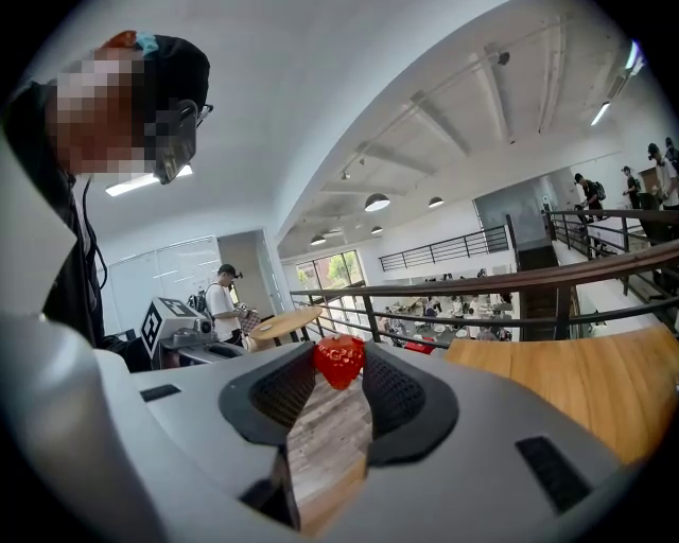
The Euclidean distance from the surface at [216, 245] to the surface at [406, 281] measures five hundred ninety-four centimetres.
The z-distance from the camera to the surface at [474, 222] is three hundred sixty-nine centimetres.
Between the surface at [448, 245] and the surface at [418, 136], the one that comes first in depth is the surface at [418, 136].
Measured from the camera, the closer of the surface at [352, 179] and the surface at [216, 245] is the surface at [216, 245].
From the lens, the surface at [416, 251] is about five hundred twenty-four centimetres away.
From the viewpoint of this photo, the surface at [406, 281] is five hundred ninety-five centimetres away.
